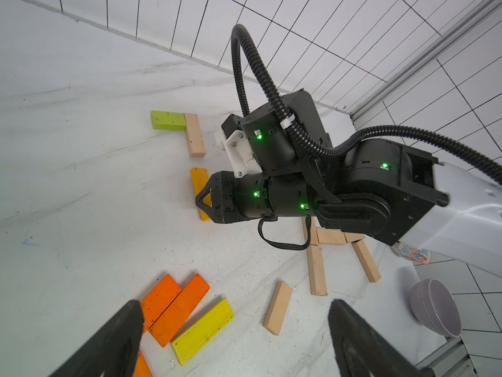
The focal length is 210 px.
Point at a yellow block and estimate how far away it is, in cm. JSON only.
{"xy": [201, 329], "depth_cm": 28.9}
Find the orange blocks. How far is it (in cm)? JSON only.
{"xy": [180, 307], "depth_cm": 28.8}
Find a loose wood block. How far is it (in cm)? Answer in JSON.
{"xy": [278, 307], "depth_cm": 35.1}
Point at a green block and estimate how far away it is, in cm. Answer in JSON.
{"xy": [168, 120], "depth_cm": 39.4}
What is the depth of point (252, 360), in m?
0.315
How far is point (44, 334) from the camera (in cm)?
22.9
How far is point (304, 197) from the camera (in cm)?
21.9
